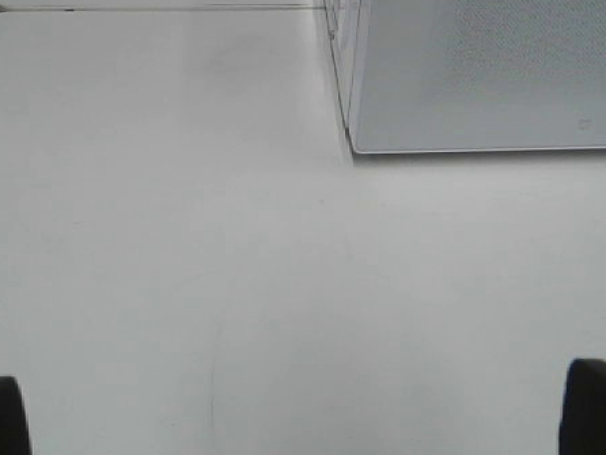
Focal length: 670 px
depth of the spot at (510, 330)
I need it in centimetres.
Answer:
Roughly 43.5 centimetres from the viewpoint.
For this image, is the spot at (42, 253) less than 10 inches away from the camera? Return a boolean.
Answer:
False
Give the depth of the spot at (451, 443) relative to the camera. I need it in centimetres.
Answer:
Estimated at 38.0 centimetres.
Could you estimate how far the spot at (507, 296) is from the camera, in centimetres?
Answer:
Around 45.4 centimetres.
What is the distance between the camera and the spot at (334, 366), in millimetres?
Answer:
Its depth is about 413 millimetres.
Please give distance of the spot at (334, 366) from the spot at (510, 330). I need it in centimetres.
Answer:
roughly 11.7 centimetres
